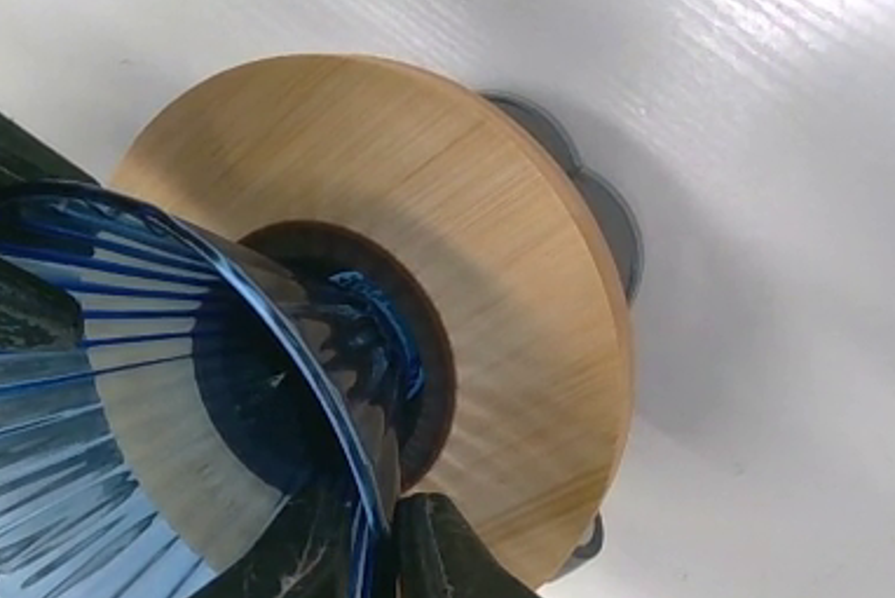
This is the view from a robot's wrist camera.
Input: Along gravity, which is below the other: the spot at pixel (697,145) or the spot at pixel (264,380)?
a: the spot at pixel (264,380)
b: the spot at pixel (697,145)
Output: b: the spot at pixel (697,145)
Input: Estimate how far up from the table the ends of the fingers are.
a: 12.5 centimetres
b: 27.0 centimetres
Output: a: 12.5 centimetres
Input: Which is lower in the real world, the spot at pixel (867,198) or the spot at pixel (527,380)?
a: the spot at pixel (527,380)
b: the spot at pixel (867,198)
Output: b: the spot at pixel (867,198)
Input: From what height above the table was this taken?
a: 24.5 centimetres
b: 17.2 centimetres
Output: a: 24.5 centimetres
